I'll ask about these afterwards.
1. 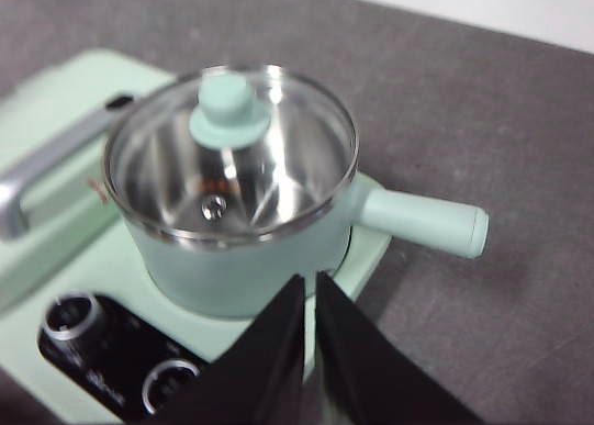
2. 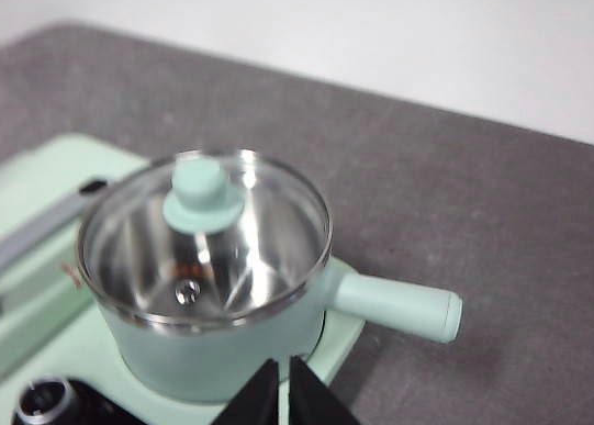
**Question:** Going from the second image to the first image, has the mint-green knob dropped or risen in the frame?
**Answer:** Risen

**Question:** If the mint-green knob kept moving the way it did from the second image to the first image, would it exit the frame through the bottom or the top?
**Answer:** The top

